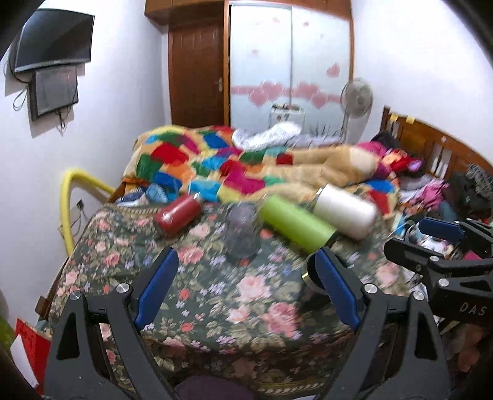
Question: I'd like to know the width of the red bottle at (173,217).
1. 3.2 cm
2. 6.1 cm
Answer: 2. 6.1 cm

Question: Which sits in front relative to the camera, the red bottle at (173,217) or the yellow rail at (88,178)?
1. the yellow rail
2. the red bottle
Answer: 2. the red bottle

